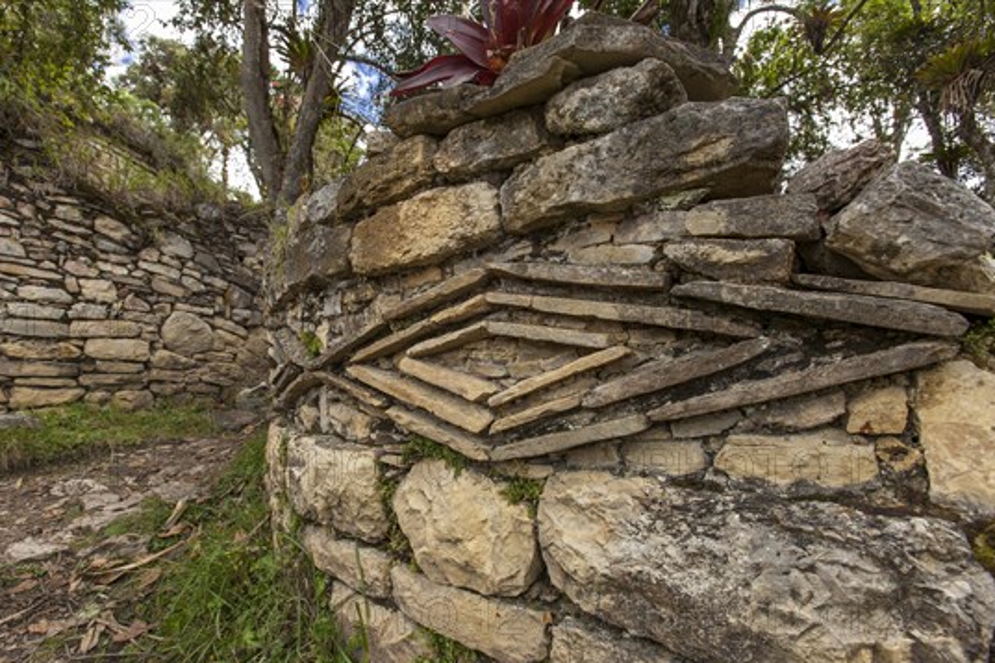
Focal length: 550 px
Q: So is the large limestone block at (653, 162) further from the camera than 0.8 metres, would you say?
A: yep
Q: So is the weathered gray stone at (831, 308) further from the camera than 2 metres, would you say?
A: nope
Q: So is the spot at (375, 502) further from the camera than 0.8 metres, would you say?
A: yep
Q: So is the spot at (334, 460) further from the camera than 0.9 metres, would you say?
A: yep
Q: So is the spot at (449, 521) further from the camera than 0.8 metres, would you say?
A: yep
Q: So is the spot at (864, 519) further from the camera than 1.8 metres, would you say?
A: nope
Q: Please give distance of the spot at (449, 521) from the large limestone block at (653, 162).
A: I'd say 0.97 metres.
